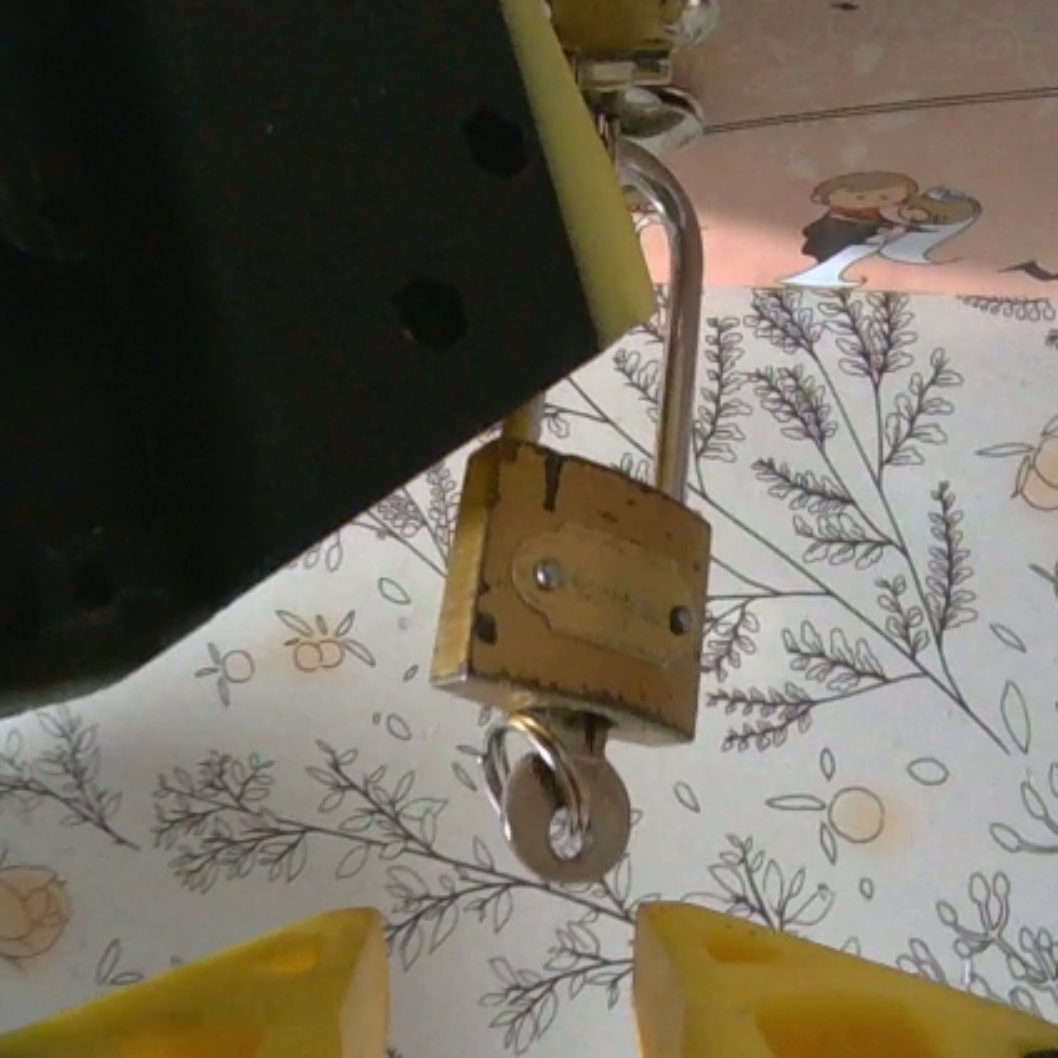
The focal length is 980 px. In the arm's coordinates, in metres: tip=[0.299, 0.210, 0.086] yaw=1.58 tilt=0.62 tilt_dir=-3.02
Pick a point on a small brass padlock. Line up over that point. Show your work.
Small brass padlock: pixel (576, 581)
Where the gripper would land: (541, 869)
Offset right in the image ≈ 0.008 m
Offset up in the image ≈ 0.035 m
Image right, in the arm's axes = (cos(yaw), sin(yaw)) = (cos(1.58), sin(1.58)) = (-0.009, 1.000)
Image up, in the arm's axes = (-sin(yaw), cos(yaw)) = (-1.000, -0.009)
Move = offset right × image right + offset up × image up = 0.008 × (-0.009, 1.000) + 0.035 × (-1.000, -0.009) = (-0.035, 0.008) m
New position = tip + move = (0.299, 0.210) + (-0.035, 0.008) = (0.264, 0.218) m
Length of the move = √((-0.035)² + 0.008²) = 0.036 m
Lined up before moving (within 0.02 m)? 0.036 ≥ 0.02, so no
